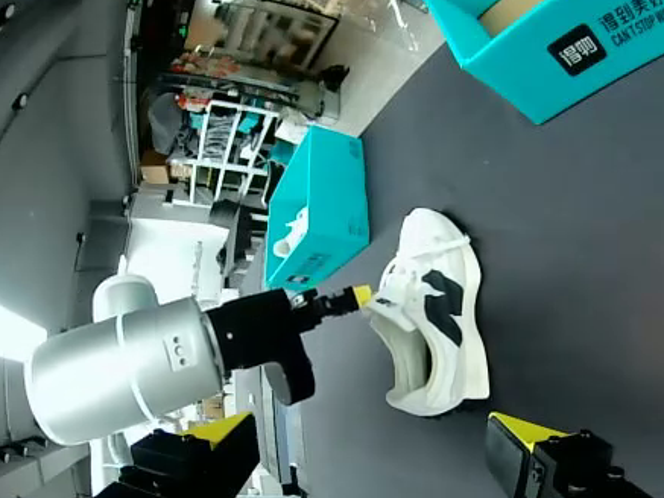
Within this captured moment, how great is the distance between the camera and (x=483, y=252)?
1.252ft

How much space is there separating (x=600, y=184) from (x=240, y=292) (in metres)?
2.458

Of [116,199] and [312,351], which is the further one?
[116,199]

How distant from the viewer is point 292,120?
331.8cm

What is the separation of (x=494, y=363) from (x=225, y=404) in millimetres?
4608

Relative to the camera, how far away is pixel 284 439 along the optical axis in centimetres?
122.9

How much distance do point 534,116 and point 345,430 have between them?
2.314 feet

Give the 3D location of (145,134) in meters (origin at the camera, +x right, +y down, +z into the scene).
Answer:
(-3.010, -1.939, 4.270)

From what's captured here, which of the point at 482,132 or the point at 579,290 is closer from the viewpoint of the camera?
the point at 579,290

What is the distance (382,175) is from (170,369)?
1.845 feet

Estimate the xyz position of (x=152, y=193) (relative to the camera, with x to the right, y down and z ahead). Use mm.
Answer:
(-3152, -1079, 4945)

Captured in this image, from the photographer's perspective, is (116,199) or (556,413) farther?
(116,199)

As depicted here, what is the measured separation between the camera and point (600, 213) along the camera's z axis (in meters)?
0.237

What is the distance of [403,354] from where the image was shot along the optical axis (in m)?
0.376

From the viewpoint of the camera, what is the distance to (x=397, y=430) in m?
0.477

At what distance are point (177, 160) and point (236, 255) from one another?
5.292 feet

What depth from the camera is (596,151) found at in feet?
0.802

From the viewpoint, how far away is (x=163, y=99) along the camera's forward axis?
2747 millimetres

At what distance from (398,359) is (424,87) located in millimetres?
515

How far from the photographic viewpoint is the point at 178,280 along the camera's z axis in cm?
467.6

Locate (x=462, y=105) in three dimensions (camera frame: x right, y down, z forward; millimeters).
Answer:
(203, -245, 458)

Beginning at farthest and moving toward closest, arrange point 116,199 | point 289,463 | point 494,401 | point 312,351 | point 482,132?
1. point 116,199
2. point 289,463
3. point 312,351
4. point 482,132
5. point 494,401

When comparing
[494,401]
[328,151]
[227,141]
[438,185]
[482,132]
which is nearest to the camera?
[494,401]
